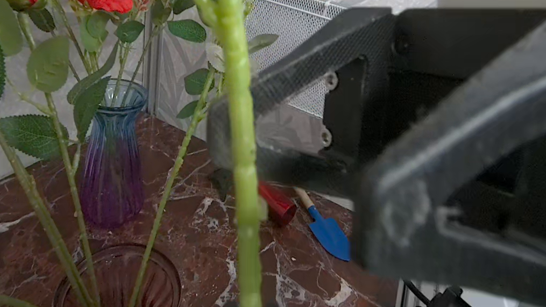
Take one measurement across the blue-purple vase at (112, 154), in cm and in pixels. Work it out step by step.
Real size ≈ 8.5 cm
Endpoints: (84, 154), (139, 154)
Apparent size = 139 - 84 = 55 px
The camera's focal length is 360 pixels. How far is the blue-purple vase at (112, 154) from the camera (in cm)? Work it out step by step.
Depth = focal length × real size / apparent size = 360 × 8.5 / 55 = 55.6 cm
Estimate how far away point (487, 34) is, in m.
0.10
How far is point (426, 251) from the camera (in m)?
0.06
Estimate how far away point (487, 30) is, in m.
0.10
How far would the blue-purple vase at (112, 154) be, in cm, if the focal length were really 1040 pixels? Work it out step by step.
Depth = focal length × real size / apparent size = 1040 × 8.5 / 55 = 160.7 cm
